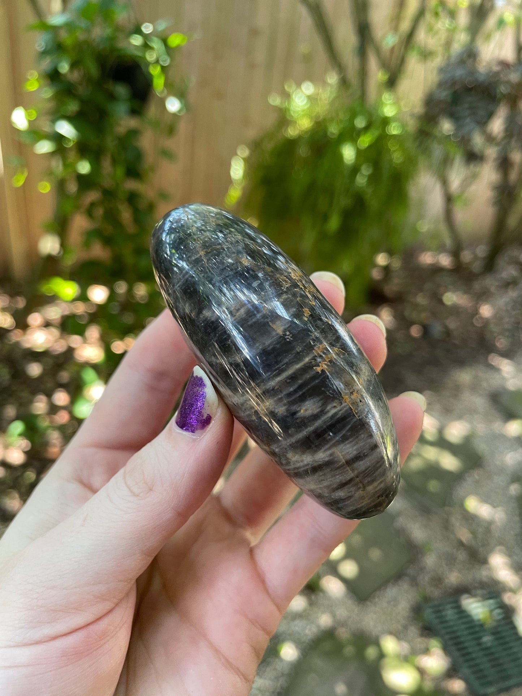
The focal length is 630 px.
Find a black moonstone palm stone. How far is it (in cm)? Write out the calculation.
Pixel: (279, 359)
Opposite edges: (173, 211), (385, 506)
Apparent span = sqrt((385 - 173)^2 + (506 - 211)^2) = 363 px
Actual span ≈ 7.2 cm
Distance = focal length * actual span / apparent span = 630 * 7.2 / 363 = 12.5 cm
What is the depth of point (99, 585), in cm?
12.7
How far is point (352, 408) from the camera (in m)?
0.124
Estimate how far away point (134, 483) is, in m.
0.128
